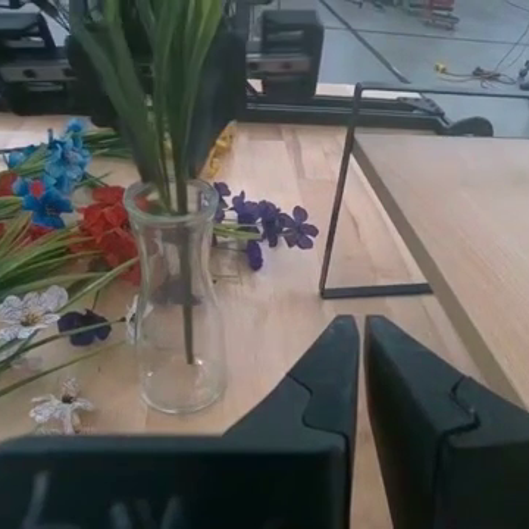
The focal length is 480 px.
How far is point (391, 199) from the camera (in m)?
0.255
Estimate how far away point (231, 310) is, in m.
0.378
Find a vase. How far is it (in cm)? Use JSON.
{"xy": [177, 325], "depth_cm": 27.4}
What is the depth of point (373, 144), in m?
0.304
